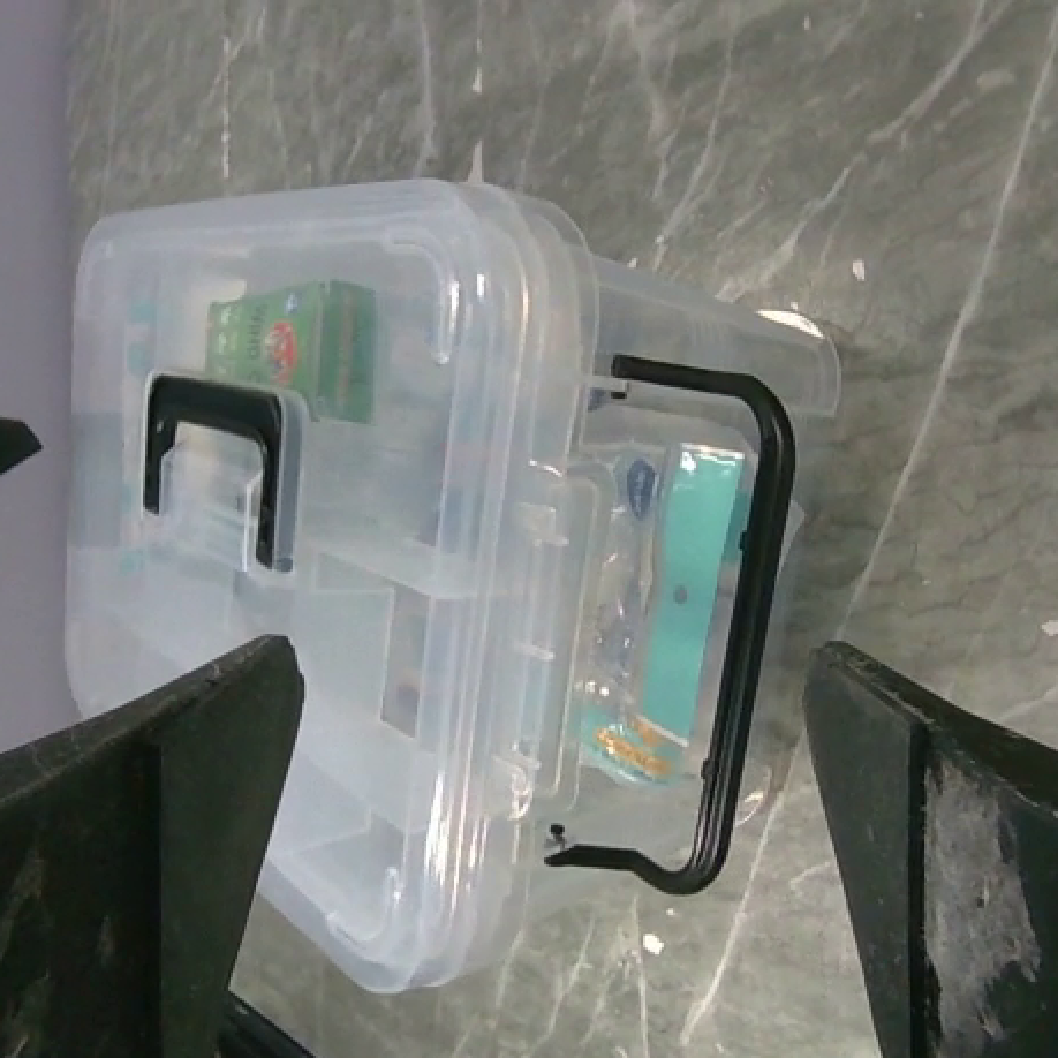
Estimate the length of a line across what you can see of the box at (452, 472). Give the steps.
Real span ≈ 15.7 cm
Edge pixels: (438, 982), (461, 185)
Span in pixels = √((461 - 438)² + (982 - 185)²) = 797 px
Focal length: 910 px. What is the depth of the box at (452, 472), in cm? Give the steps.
Distance from the camera = focal length × real span / span in pixels = 910 × 15.7 / 797 = 17.9 cm
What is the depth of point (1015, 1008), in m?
0.078
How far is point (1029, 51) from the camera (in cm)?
21.7
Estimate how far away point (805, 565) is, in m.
0.263
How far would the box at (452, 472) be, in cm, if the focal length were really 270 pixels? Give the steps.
Distance from the camera = focal length × real span / span in pixels = 270 × 15.7 / 797 = 5.3 cm
